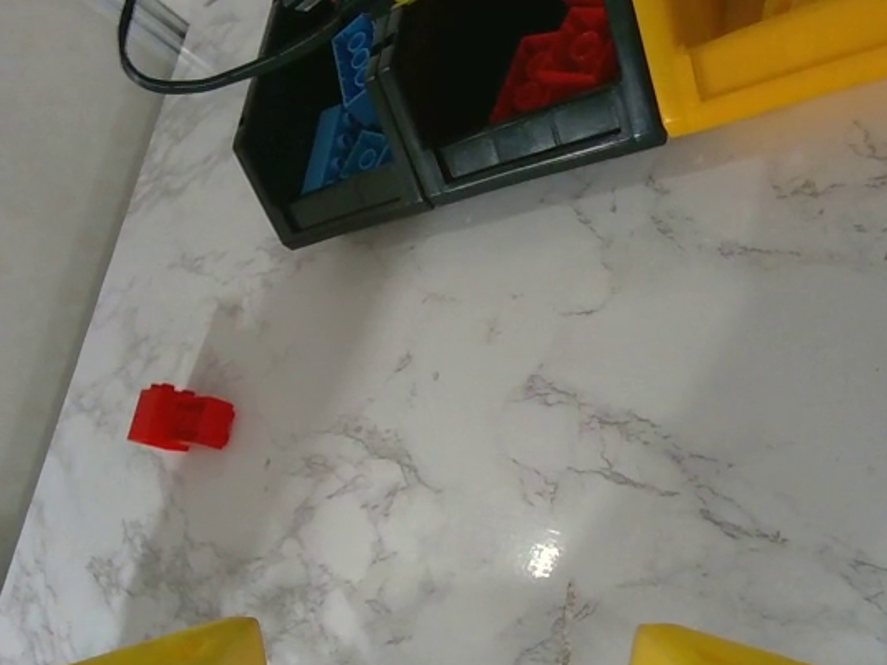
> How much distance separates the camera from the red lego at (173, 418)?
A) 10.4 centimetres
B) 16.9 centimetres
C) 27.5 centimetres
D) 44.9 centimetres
D)
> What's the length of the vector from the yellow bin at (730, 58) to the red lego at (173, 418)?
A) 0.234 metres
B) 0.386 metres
B)
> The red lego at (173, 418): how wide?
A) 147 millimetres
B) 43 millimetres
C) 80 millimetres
B)
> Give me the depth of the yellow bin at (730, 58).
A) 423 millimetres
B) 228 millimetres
B)
